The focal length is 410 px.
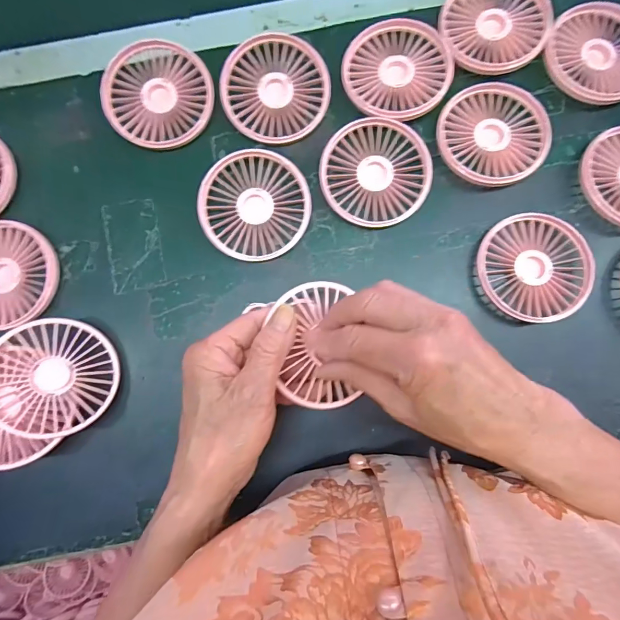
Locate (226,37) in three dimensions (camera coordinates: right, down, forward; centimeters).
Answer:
(-7.2, -23.7, 35.7)

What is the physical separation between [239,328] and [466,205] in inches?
8.57

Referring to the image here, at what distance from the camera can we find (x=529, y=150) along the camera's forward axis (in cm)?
33.0

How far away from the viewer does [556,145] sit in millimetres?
340

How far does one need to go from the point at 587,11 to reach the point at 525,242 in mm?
207

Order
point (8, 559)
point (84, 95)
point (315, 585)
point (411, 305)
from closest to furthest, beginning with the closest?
point (315, 585) → point (411, 305) → point (8, 559) → point (84, 95)

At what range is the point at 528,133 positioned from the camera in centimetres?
33.6

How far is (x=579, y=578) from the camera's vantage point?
0.173m

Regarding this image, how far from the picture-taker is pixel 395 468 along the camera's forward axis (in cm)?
24.5

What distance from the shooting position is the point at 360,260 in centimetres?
34.2

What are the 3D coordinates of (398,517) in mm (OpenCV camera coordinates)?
(45, 105, 205)

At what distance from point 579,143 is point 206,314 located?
1.130ft

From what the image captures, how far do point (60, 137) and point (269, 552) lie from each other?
36.4 centimetres

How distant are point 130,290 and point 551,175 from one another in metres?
0.370

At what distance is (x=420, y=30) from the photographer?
34.4 centimetres

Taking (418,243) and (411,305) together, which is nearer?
(411,305)

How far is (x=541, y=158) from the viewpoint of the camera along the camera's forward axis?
0.324m

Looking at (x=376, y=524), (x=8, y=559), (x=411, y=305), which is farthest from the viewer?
(x=8, y=559)

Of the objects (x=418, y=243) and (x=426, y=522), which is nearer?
(x=426, y=522)

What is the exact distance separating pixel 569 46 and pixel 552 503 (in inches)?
14.21

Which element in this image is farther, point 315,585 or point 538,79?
point 538,79

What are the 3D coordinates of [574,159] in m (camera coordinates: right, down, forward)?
(0.224, -0.127, 0.339)

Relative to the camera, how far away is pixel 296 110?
34.7 centimetres
